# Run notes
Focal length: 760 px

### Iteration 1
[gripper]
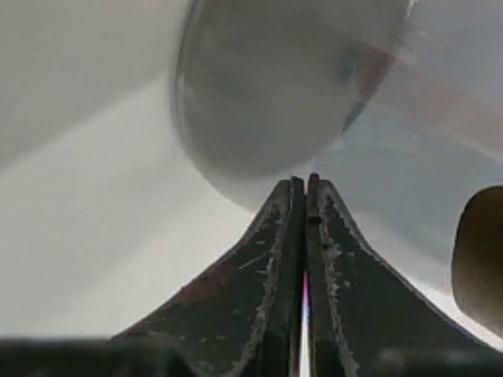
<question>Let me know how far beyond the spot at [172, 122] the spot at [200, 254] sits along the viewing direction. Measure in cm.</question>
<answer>It's 3 cm farther away.</answer>
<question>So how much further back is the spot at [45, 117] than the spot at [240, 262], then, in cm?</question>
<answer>5 cm.</answer>

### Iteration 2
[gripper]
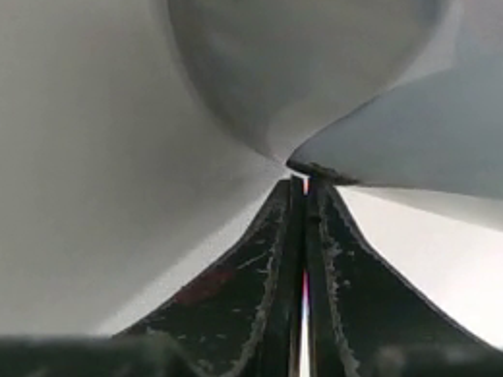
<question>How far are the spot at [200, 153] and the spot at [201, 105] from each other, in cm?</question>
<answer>Roughly 1 cm in a straight line.</answer>
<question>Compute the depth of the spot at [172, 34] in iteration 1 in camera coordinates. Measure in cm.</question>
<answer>16 cm from the camera.</answer>
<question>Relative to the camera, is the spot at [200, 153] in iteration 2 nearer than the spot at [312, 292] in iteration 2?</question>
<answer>no</answer>
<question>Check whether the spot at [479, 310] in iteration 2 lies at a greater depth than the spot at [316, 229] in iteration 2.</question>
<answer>yes</answer>
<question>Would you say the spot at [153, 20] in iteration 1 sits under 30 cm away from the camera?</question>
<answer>yes</answer>
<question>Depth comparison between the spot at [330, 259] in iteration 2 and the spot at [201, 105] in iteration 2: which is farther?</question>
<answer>The spot at [201, 105] in iteration 2 is farther.</answer>
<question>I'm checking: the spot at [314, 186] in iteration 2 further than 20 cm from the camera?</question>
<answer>no</answer>
